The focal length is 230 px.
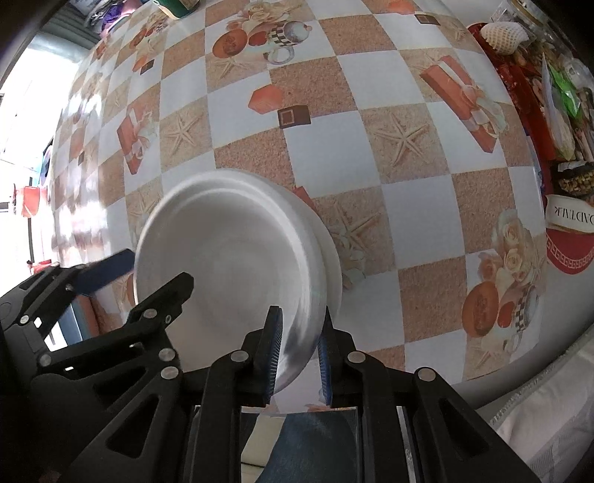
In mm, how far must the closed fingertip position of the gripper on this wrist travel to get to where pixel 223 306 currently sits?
61

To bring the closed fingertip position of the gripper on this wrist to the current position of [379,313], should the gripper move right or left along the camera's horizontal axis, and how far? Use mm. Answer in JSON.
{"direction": "right", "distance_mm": 63}

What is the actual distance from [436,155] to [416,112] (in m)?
0.040

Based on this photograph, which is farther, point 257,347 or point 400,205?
point 400,205

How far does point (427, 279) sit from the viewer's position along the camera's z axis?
15.8 centimetres

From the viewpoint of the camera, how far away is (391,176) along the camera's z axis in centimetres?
15.4

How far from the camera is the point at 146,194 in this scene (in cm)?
19.1

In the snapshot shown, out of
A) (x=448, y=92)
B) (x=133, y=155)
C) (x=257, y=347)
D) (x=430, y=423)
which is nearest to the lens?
(x=430, y=423)

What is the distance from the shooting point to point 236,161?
0.172 meters

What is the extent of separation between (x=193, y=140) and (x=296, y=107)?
0.319 ft

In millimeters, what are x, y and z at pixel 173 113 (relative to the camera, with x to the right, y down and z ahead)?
(-128, -145, 175)

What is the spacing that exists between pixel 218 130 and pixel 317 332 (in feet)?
0.585

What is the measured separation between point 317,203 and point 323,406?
0.186 meters

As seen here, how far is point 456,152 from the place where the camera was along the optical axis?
0.140m

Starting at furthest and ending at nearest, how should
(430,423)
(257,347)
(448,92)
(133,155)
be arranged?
(133,155), (448,92), (257,347), (430,423)

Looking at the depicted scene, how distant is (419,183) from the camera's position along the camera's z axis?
0.151 meters

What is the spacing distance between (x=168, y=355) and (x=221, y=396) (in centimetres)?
3.6

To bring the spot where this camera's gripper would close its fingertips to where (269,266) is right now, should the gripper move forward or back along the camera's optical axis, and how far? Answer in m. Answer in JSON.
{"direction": "forward", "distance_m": 0.027}

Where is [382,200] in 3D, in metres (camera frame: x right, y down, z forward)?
(0.061, -0.040, 0.158)

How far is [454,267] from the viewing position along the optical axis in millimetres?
153

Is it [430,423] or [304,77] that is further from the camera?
[304,77]

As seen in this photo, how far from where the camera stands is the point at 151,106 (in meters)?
0.178

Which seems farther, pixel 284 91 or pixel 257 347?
pixel 284 91

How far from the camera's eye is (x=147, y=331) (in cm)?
8.6

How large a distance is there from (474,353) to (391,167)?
0.186m

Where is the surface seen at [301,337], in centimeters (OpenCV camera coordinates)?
(0.1, 3.8, 10.0)

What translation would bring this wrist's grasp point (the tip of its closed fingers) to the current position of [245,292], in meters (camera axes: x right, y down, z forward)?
(-0.039, -0.010, 0.029)
